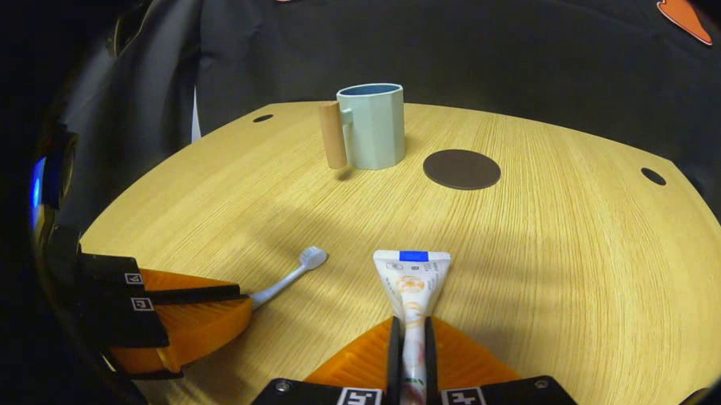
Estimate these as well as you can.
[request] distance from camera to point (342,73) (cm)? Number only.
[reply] 53.7
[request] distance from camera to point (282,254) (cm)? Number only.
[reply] 21.1
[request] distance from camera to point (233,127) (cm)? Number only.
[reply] 60.1
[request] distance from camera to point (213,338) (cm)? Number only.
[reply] 11.5
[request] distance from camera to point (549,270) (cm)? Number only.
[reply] 14.5
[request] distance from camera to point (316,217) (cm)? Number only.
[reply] 24.4
